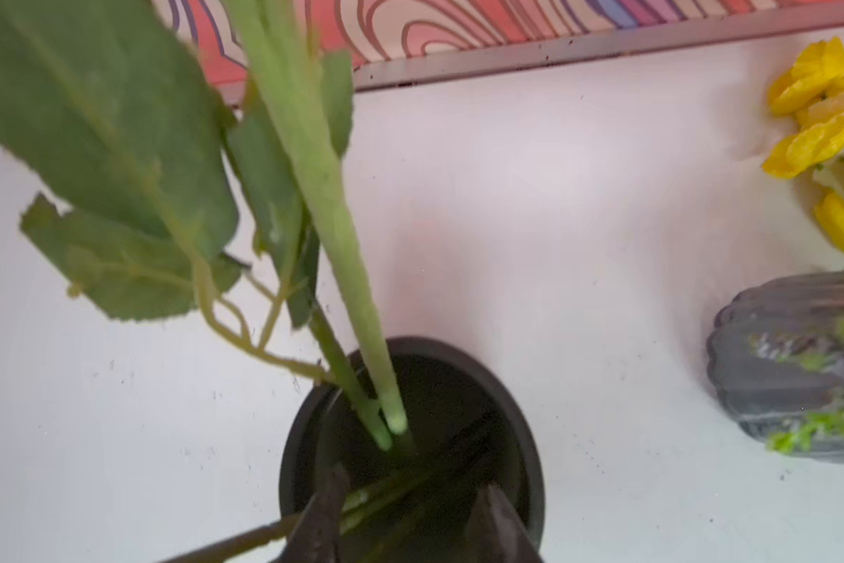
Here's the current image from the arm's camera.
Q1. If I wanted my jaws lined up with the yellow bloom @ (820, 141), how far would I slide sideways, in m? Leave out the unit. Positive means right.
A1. +0.263

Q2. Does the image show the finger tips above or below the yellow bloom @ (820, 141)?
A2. below

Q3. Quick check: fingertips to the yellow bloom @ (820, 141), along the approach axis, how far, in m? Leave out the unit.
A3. 0.235

